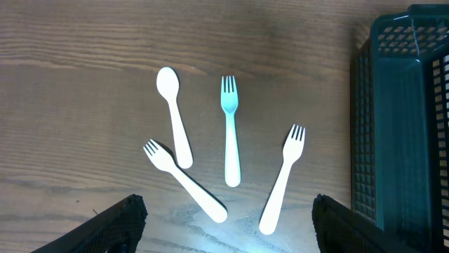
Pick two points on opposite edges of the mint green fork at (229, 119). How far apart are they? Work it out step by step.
Physical size ≈ 16.3 cm
Edge pixels: (228, 76), (232, 186)
Size in the image = sqrt((232 - 228)^2 + (186 - 76)^2) = 110 px
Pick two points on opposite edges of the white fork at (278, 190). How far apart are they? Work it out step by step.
Physical size ≈ 15.9 cm
Edge pixels: (265, 233), (300, 126)
Size in the image = sqrt((300 - 265)^2 + (233 - 126)^2) = 113 px
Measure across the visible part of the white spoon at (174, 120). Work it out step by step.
Physical size ≈ 16.0 cm
Edge pixels: (164, 67), (184, 168)
Size in the image = sqrt((184 - 164)^2 + (168 - 67)^2) = 103 px
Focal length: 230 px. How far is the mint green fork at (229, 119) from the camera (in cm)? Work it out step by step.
Depth = focal length * physical size / size in the image = 230 * 16.3 / 110 = 34.1 cm
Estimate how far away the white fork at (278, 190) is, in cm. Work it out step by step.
Depth = focal length * physical size / size in the image = 230 * 15.9 / 113 = 32.4 cm
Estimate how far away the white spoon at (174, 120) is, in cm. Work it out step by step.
Depth = focal length * physical size / size in the image = 230 * 16.0 / 103 = 35.7 cm
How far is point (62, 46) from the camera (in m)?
0.377
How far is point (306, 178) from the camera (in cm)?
32.3
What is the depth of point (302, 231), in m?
0.315
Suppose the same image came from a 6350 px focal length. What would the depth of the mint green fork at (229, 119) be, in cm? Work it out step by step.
Depth = focal length * physical size / size in the image = 6350 * 16.3 / 110 = 941.0 cm
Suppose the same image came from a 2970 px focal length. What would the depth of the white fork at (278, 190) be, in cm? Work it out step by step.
Depth = focal length * physical size / size in the image = 2970 * 15.9 / 113 = 417.9 cm
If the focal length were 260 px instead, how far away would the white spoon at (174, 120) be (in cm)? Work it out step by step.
Depth = focal length * physical size / size in the image = 260 * 16.0 / 103 = 40.4 cm
